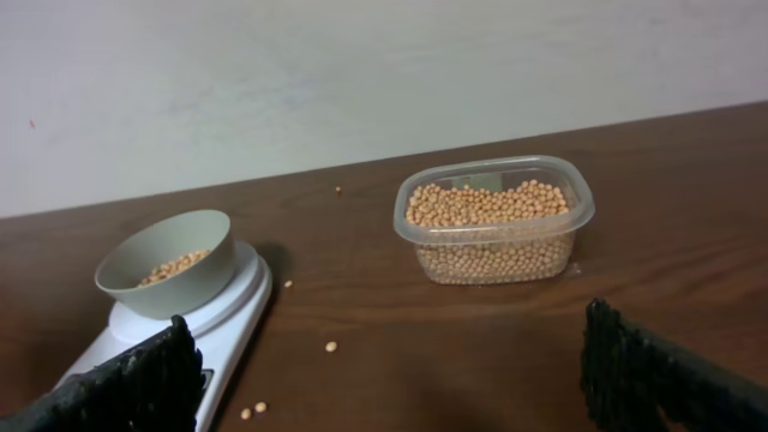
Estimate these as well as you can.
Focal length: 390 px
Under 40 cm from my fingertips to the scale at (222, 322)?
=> Yes
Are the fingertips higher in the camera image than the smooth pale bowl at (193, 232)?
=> No
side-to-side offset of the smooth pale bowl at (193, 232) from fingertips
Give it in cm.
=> 19.3 cm left
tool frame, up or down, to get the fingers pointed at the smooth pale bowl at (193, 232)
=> Down
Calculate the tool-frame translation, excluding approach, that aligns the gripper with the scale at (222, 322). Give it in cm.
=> 13.7 cm left, 15.3 cm down
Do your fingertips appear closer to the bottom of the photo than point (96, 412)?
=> No
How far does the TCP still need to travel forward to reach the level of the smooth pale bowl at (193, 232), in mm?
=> 280 mm
